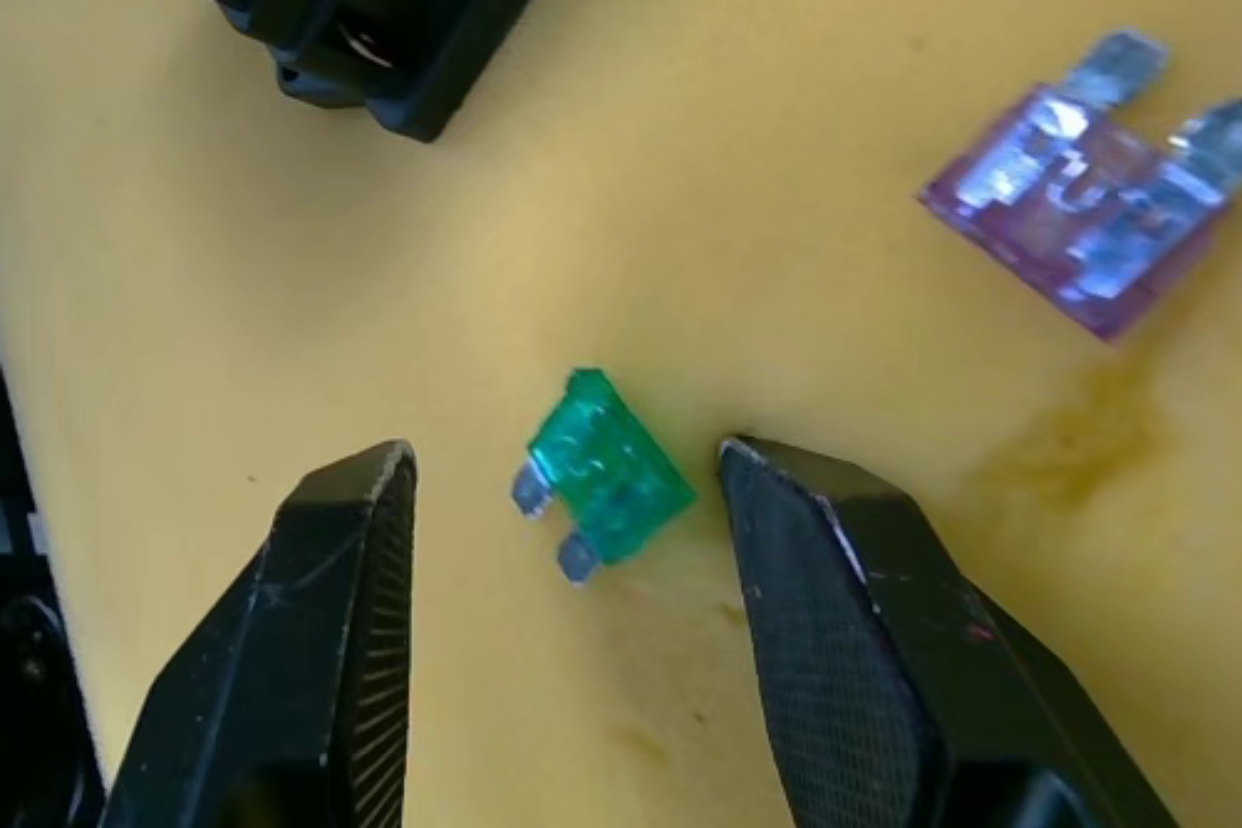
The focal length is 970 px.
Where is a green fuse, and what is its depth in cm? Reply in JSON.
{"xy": [603, 467], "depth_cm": 10.3}
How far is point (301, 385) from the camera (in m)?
0.14
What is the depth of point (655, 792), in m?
0.10
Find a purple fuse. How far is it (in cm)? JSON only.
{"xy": [1104, 199], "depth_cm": 7.4}
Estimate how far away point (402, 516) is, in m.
0.10
